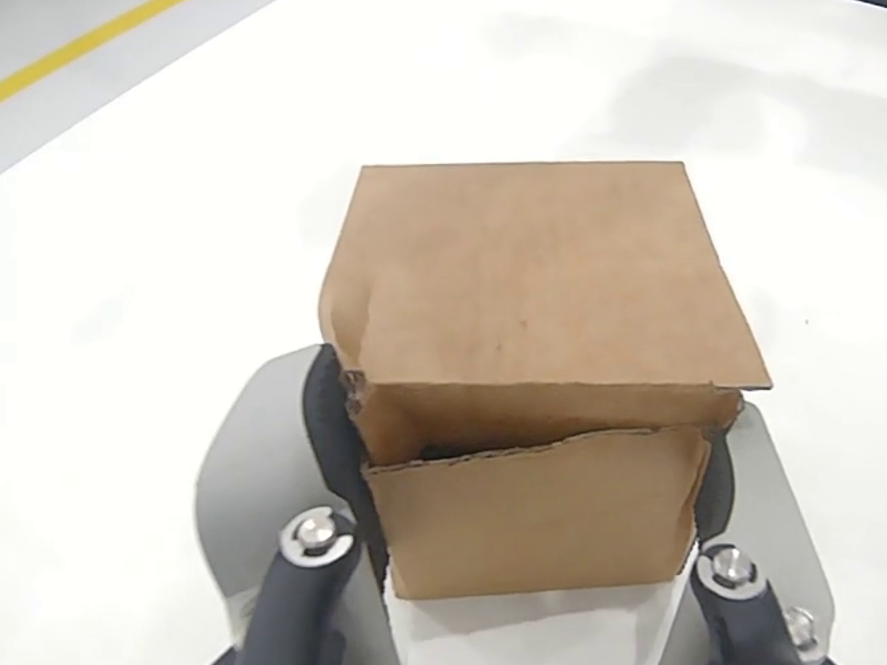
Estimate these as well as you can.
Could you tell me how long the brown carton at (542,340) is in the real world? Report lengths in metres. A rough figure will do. 0.11 metres
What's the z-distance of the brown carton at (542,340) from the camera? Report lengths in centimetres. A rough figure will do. 11 centimetres
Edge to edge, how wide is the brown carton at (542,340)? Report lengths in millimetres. 73 millimetres
